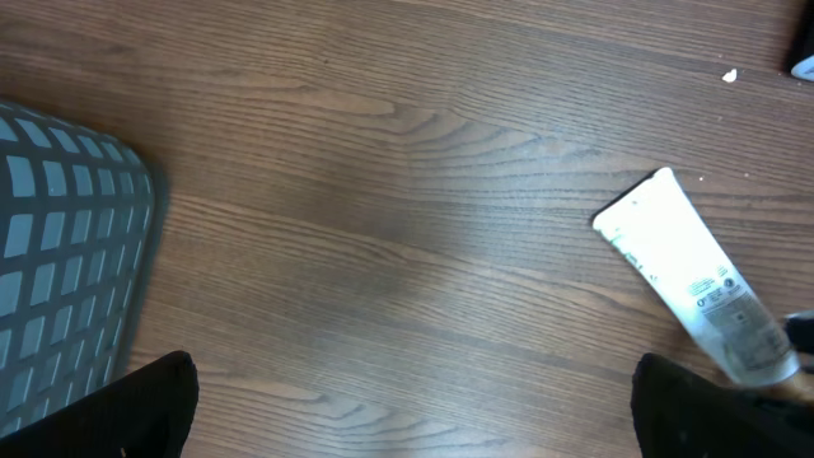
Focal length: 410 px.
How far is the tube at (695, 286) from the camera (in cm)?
34.3
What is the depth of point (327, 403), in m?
0.407
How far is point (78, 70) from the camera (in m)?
0.391
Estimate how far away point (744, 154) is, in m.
0.357
